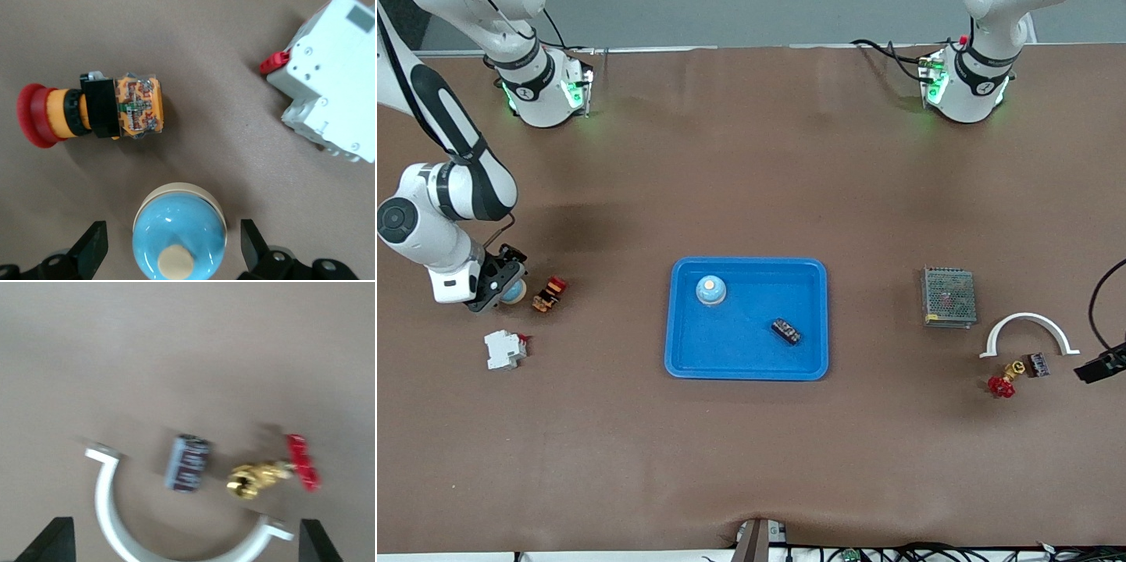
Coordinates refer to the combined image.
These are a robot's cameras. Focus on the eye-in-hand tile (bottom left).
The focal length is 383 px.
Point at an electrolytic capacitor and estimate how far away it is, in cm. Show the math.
Pixel: (186, 462)
Edges: (178, 492), (195, 436)
Size in the image = √((195 - 178)² + (492 - 436)²) = 59 px
Physical size ≈ 5.1 cm
Depth = focal length × physical size / size in the image = 383 × 5.1 / 59 = 33.1 cm
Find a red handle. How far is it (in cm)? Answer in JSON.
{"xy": [303, 463], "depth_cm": 32.0}
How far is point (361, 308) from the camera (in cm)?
34.4
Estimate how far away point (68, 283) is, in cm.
34.2
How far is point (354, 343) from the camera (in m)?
0.35
